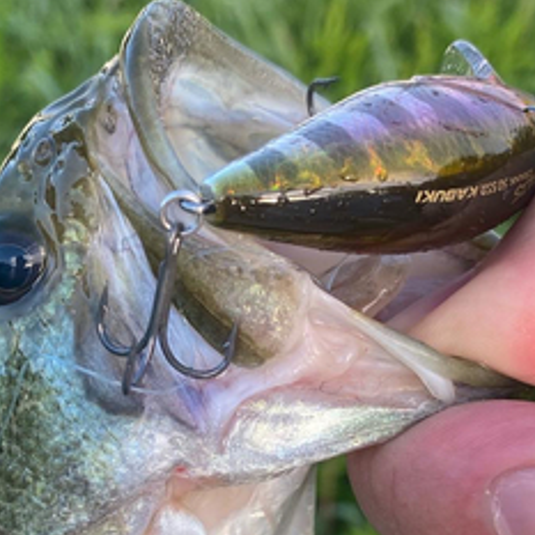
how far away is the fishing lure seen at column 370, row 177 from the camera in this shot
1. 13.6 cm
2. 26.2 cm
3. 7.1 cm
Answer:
1
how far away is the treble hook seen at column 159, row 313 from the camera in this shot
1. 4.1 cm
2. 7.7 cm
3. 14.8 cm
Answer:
3
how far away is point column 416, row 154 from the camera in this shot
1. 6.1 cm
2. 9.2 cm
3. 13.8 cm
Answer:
3
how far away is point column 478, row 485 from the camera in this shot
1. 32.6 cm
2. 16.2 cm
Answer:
2
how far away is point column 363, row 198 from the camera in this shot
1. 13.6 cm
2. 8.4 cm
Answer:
1
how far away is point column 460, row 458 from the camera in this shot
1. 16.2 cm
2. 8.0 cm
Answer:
1
